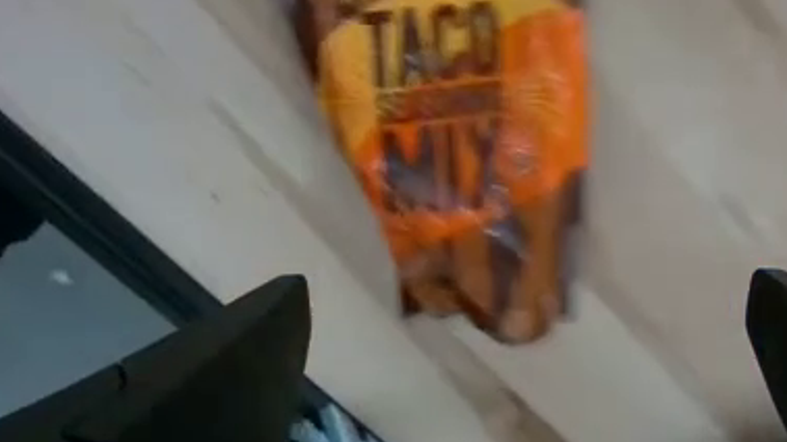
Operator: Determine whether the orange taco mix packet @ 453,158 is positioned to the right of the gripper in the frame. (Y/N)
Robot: N
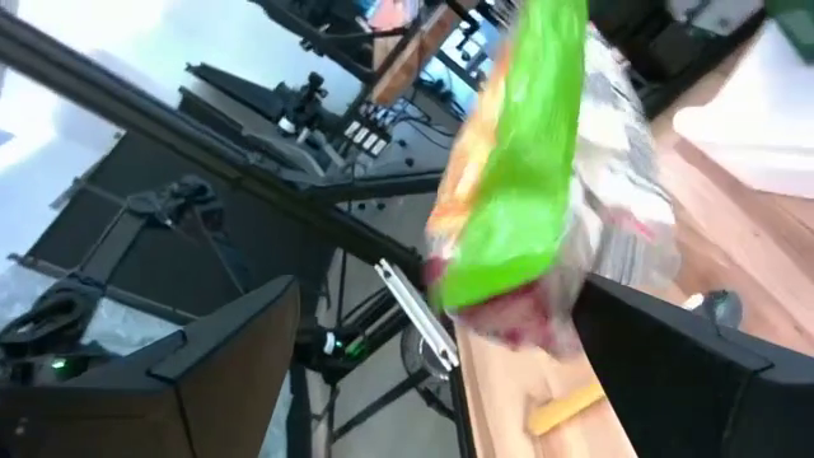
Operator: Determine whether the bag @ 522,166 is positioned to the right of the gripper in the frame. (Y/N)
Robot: Y
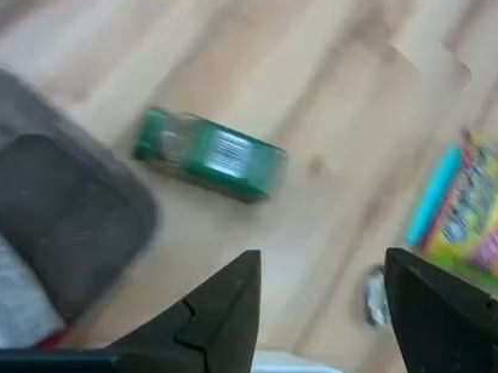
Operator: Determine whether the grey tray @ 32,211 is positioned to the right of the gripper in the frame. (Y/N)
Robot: N
